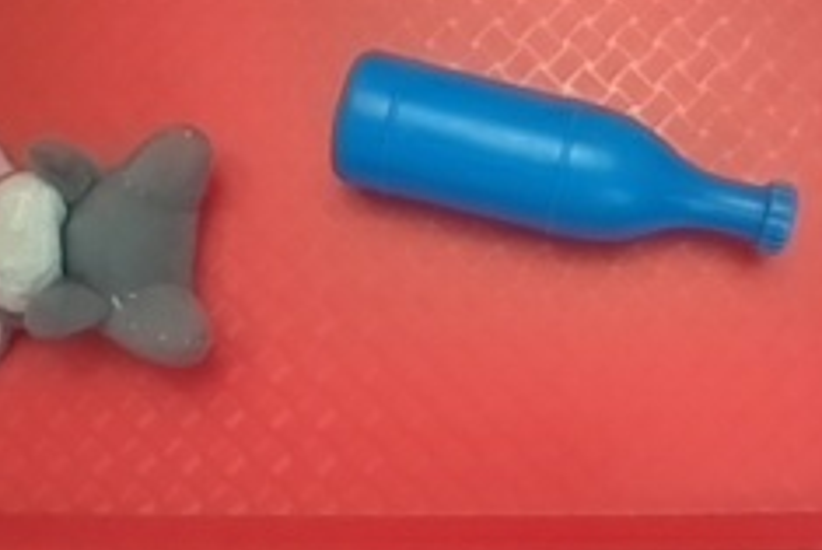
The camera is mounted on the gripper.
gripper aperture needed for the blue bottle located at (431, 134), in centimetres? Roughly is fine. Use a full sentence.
In reality, the blue bottle located at (431, 134) is 3 cm wide.
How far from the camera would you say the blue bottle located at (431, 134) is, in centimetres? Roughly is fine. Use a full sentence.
The camera depth at the blue bottle located at (431, 134) is 26 cm.
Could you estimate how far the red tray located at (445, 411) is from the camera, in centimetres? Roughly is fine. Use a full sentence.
The distance between the lens and the red tray located at (445, 411) is 28 cm.
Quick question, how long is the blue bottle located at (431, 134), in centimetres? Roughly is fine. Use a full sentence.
At full length, the blue bottle located at (431, 134) measures close to 11 cm.
